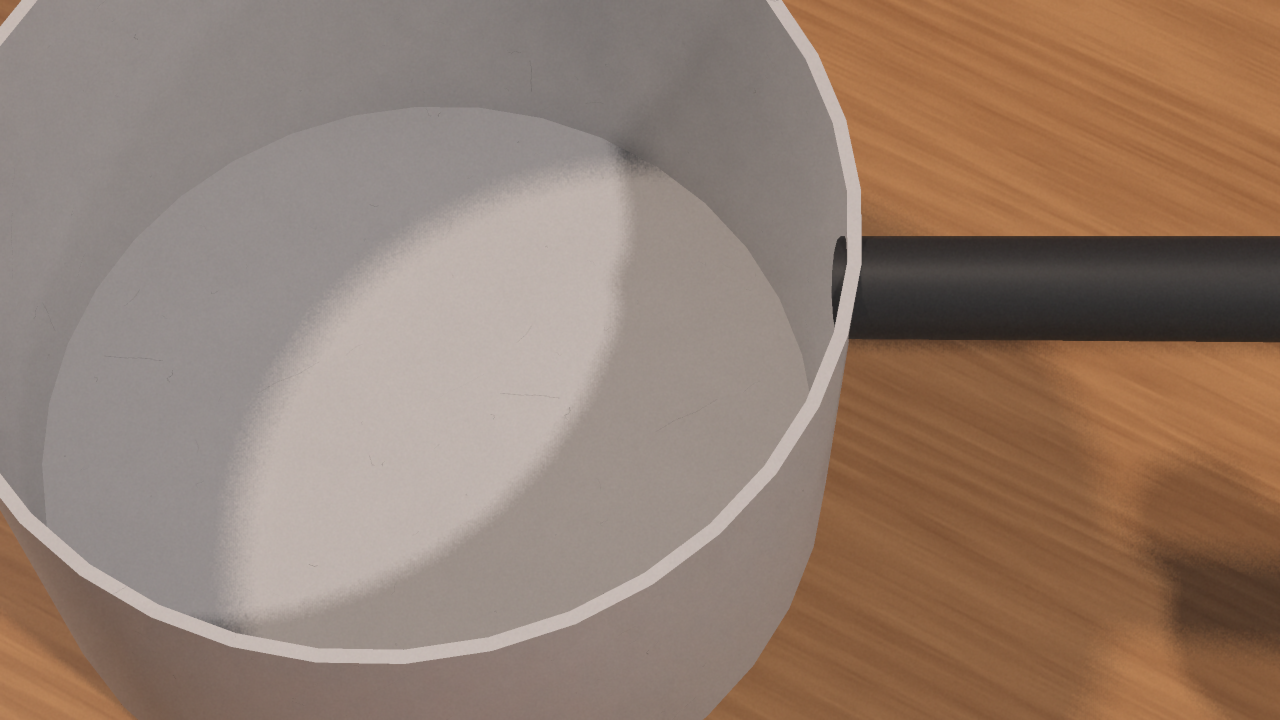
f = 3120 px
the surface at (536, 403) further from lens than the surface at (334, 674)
Yes.
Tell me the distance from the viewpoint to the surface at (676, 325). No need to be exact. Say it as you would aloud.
Seven hundred seventy-one millimetres.
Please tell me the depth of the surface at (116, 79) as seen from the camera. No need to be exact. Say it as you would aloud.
Seven hundred thirty-one millimetres.
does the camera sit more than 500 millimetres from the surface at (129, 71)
Yes.
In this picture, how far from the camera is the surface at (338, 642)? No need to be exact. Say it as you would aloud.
Seven hundred thirty-five millimetres.
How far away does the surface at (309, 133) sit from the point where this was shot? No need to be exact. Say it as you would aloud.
Seven hundred ninety-seven millimetres.
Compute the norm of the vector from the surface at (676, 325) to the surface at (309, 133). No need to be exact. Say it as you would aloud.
One hundred nine millimetres.
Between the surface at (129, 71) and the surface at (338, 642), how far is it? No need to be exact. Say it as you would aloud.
One hundred forty-three millimetres.
